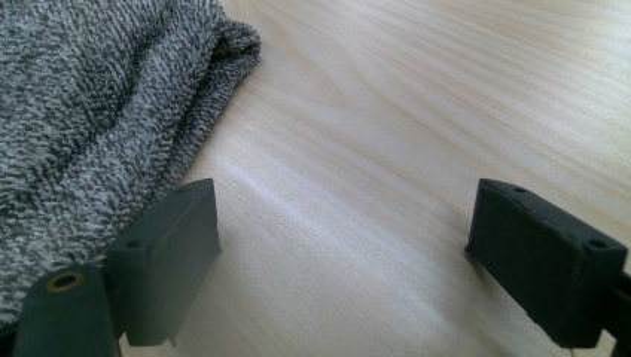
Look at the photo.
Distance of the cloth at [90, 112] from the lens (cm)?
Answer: 10.6
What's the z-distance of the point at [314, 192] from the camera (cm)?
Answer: 11.3
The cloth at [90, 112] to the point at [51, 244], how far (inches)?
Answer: 1.7
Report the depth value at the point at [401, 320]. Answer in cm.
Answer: 9.4
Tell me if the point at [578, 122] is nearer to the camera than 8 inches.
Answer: yes
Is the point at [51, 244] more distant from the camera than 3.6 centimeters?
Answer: yes
